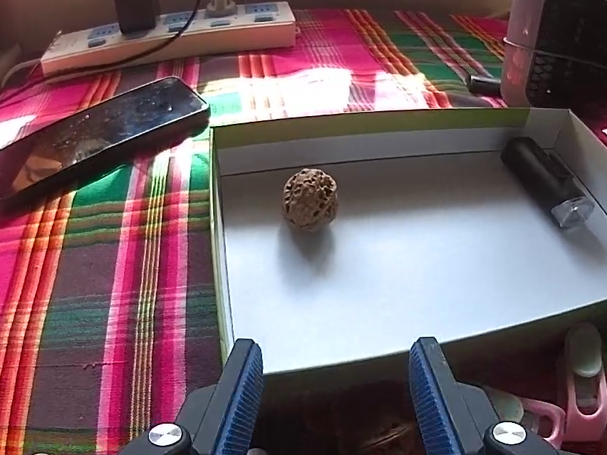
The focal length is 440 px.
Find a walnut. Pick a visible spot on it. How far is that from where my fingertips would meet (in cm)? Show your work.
Where the fingertips would meet: pixel (332, 352), depth: about 13.1 cm
Walnut: pixel (308, 193), depth: about 20.2 cm
Ahead = object depth - fingertip depth = 20.2 - 13.1 = 7.1 cm
Right of the fingertips: about -1.2 cm
Down from the fingertips: about -5.5 cm
Straight-line distance = sqrt(ahead^2 + right^2 + down^2) = sqrt(7.1^2 + (-1.2)^2 + (-5.5)^2) = 9.1 cm
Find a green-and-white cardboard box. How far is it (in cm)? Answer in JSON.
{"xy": [434, 244], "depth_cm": 22.0}
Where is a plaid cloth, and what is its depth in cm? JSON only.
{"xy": [63, 327], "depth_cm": 17.5}
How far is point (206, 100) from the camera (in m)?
0.311
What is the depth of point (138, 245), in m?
0.212
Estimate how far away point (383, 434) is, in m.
0.132
